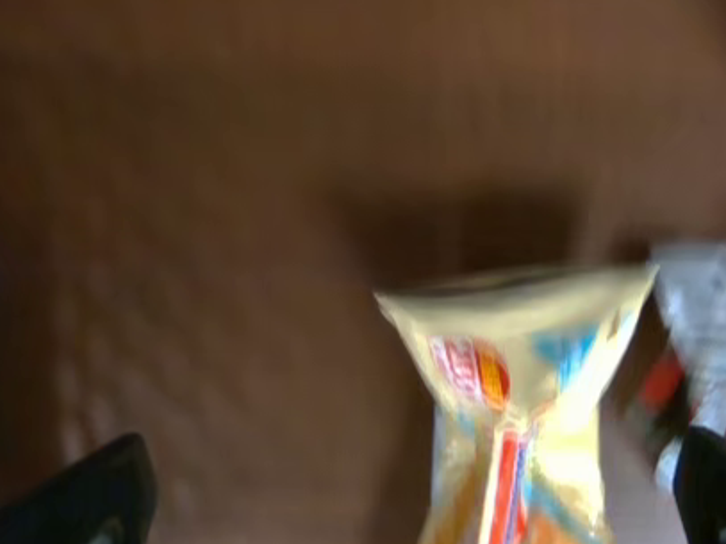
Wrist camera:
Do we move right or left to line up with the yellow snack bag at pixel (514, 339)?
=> Right
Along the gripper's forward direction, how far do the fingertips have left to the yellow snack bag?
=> 14.5 centimetres
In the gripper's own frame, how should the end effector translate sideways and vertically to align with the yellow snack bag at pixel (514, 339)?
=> Right by 4.3 centimetres, down by 7.4 centimetres
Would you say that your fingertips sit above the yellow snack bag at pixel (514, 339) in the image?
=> No
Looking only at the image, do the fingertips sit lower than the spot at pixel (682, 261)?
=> Yes
